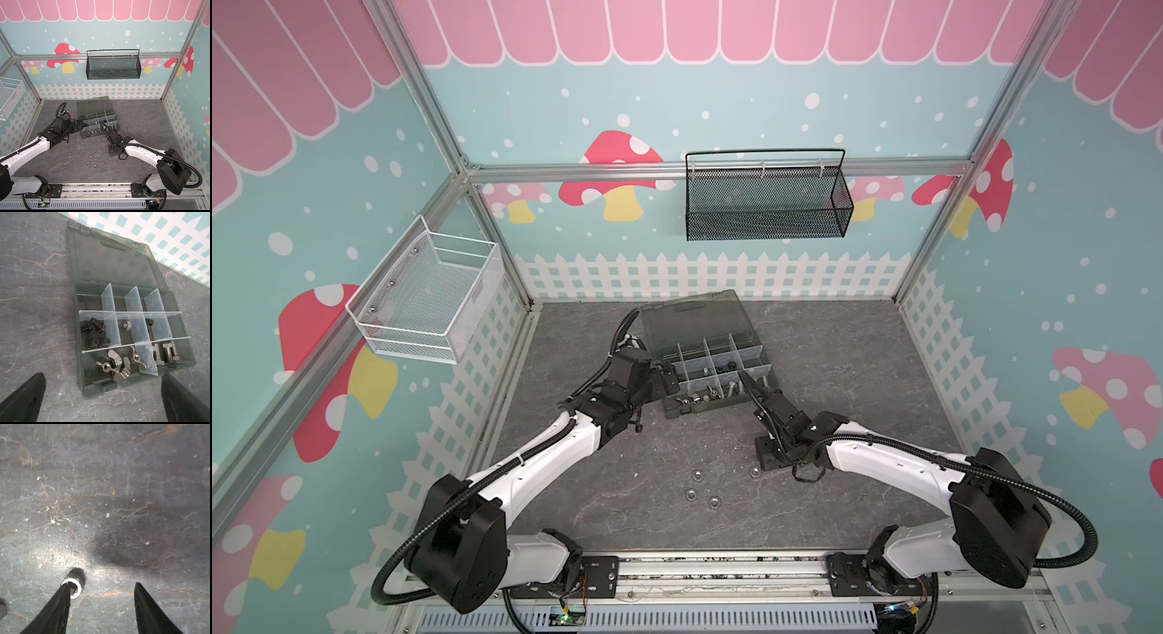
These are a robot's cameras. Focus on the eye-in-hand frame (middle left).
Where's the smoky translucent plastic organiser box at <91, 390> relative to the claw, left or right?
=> left
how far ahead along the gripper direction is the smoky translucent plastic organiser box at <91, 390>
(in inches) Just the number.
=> 2.5
